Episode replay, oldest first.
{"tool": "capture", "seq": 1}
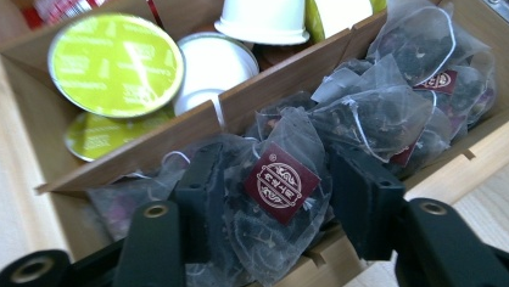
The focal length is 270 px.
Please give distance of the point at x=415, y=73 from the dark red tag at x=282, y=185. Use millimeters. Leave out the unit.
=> 86
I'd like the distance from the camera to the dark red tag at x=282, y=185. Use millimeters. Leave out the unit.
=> 96
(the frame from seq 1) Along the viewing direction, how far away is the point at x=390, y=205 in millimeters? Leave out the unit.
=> 66
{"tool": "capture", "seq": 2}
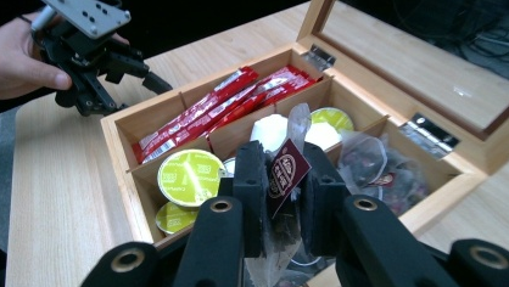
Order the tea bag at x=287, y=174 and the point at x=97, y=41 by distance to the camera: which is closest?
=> tea bag at x=287, y=174
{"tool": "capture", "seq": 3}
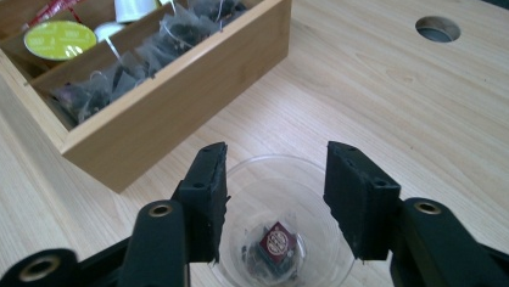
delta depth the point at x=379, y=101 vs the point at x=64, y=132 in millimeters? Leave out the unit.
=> 92
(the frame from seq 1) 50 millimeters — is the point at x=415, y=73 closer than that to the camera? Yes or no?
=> no
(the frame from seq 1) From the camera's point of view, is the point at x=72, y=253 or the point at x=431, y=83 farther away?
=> point at x=431, y=83
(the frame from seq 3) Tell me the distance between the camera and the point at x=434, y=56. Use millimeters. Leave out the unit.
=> 295
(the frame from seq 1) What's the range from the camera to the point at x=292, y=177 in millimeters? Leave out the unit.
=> 95
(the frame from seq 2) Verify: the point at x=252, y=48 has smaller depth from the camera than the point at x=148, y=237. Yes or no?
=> no
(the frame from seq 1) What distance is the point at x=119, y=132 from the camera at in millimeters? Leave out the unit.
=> 129
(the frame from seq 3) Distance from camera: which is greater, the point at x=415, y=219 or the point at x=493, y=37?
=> point at x=493, y=37
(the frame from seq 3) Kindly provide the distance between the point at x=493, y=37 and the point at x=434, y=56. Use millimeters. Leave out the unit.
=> 80
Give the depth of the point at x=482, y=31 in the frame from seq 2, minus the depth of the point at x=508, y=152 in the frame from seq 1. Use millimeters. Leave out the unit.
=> 1425
